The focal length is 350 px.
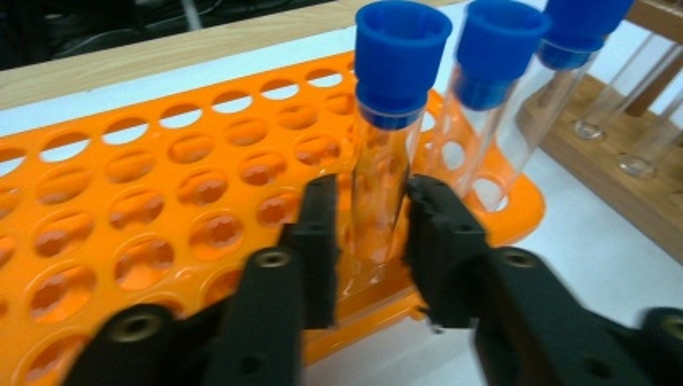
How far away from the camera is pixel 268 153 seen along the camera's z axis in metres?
0.137

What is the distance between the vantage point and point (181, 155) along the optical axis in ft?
0.460

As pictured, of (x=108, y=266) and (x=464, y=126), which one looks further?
(x=108, y=266)

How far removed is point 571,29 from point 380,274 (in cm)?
6.7

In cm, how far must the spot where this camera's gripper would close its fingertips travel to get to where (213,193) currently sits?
6.0

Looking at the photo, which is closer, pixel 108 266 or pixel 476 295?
pixel 476 295

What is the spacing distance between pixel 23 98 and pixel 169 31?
1.573m

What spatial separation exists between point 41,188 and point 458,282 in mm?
145

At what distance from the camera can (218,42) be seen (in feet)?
1.061

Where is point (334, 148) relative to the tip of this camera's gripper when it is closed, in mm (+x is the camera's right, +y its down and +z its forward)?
(-13, -25, 27)

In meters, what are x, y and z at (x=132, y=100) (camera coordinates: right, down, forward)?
(-0.140, -0.063, 0.234)

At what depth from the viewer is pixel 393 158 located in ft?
0.220

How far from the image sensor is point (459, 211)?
3.06 inches

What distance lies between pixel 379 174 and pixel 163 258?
8.1cm

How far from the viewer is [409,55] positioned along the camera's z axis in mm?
49

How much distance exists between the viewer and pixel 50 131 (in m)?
0.142

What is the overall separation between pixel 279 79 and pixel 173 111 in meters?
0.050

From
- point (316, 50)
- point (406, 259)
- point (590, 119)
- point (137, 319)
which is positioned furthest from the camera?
point (316, 50)

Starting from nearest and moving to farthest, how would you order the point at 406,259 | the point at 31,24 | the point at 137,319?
1. the point at 137,319
2. the point at 406,259
3. the point at 31,24

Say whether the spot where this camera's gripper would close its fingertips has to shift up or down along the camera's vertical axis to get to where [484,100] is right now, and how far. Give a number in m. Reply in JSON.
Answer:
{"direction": "up", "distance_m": 0.025}

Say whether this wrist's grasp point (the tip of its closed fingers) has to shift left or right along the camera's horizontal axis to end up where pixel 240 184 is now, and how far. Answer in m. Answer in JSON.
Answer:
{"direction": "left", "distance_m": 0.046}

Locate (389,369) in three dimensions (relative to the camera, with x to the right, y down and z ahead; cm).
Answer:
(1.8, 6.7, 13.2)

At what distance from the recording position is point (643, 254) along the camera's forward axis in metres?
0.164

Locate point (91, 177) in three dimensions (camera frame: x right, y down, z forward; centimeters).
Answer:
(-9.3, -0.6, 12.9)

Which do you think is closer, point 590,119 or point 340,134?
point 340,134

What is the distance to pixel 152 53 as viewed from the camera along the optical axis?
310 mm
